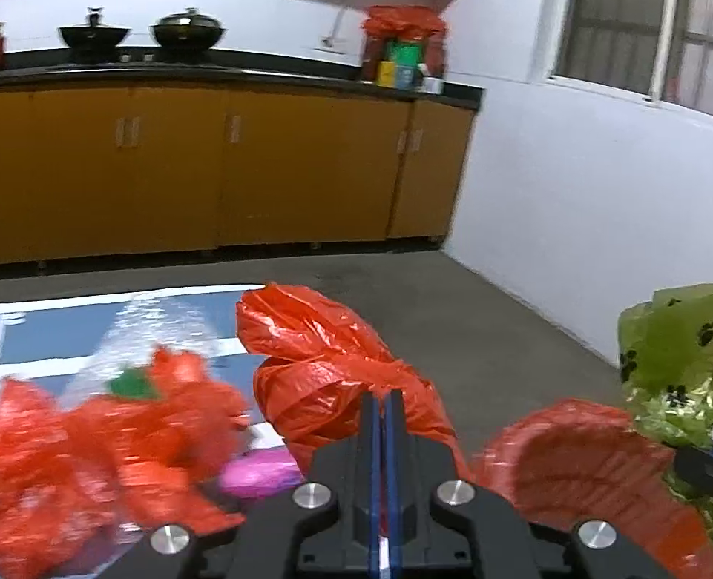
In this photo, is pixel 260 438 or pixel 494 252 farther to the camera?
pixel 494 252

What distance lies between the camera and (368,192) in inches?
79.33

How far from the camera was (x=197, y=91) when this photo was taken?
4.856 ft

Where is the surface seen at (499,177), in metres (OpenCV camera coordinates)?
(0.661, -0.524, 2.005)

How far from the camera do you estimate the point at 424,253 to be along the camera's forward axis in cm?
233.5

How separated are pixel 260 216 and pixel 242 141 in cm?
32.8

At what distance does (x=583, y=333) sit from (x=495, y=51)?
1375mm

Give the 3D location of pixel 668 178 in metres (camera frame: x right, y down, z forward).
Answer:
(1.078, -0.393, 1.279)

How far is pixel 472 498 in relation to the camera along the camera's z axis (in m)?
0.075

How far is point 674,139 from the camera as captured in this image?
4.059 ft

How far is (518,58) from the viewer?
1799mm

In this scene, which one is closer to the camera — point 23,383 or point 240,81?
point 23,383

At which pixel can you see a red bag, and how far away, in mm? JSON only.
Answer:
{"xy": [332, 374], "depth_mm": 143}

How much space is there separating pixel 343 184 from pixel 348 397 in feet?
6.124

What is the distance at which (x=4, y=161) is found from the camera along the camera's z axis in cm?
122.3

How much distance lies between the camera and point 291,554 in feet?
0.209

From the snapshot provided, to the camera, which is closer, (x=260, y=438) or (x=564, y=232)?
(x=260, y=438)

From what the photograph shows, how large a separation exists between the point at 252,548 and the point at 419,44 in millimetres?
2448
